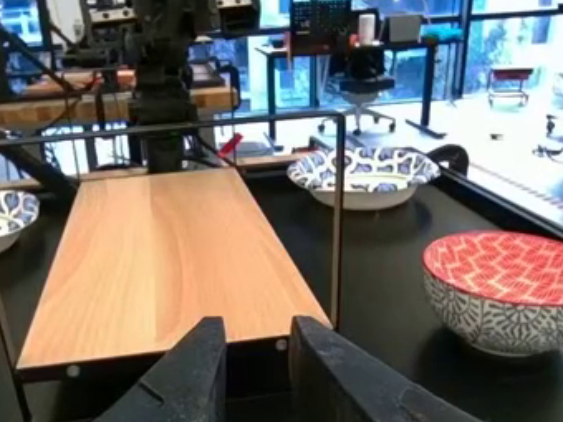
How much do the fingers need to go left or right to get in line with the bowl located at 502,275? Answer in millimeters.
right by 217 mm
how far in front of the tool tip is the bowl located at 502,275, along the approach
Answer in millimeters.
about 301 mm
